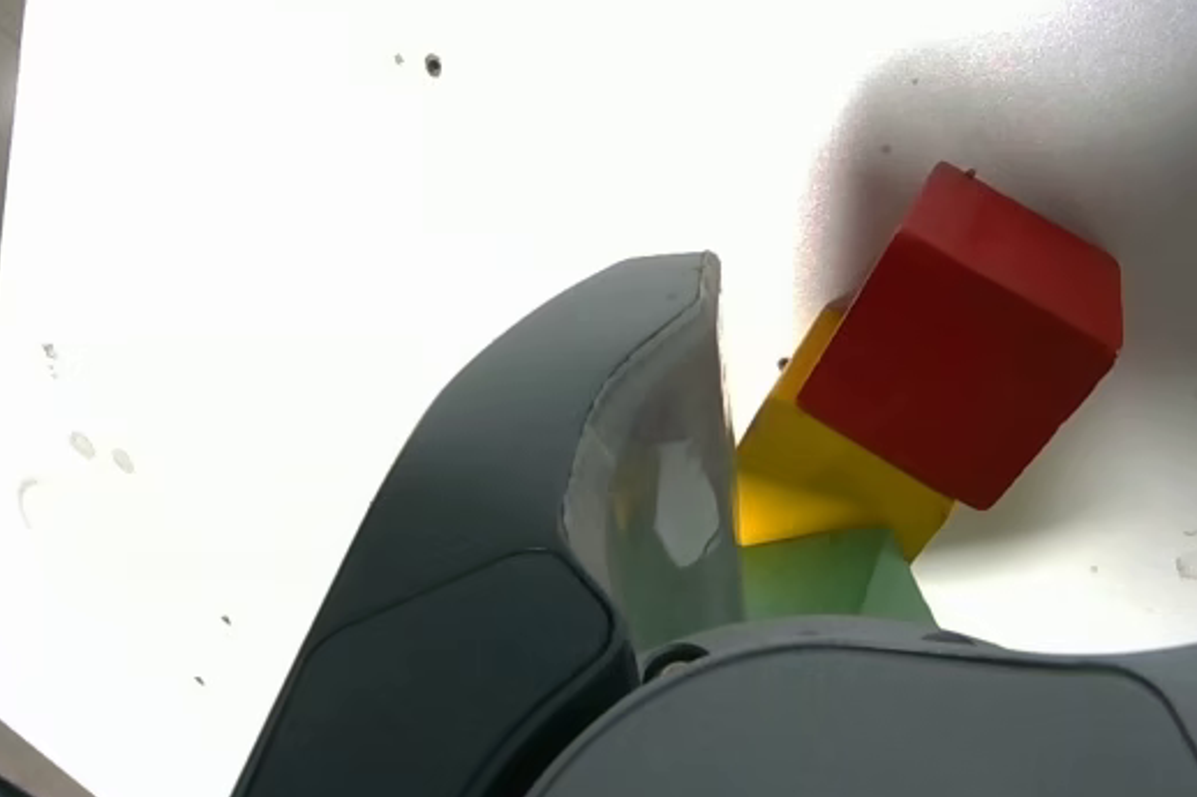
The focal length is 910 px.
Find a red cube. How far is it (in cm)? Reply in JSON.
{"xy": [983, 326], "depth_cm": 14.4}
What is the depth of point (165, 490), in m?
0.34
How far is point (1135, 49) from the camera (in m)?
0.15
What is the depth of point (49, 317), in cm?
31.4
